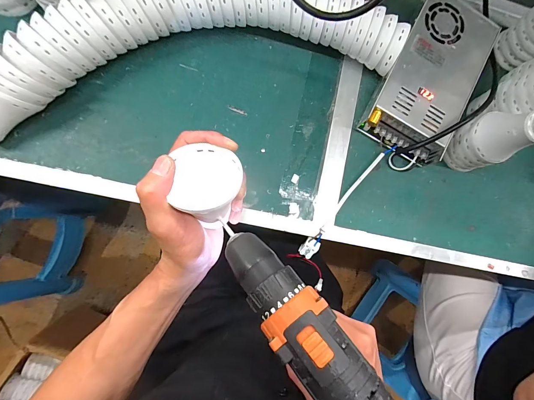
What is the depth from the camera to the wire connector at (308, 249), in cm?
41.3
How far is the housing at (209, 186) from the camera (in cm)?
25.9
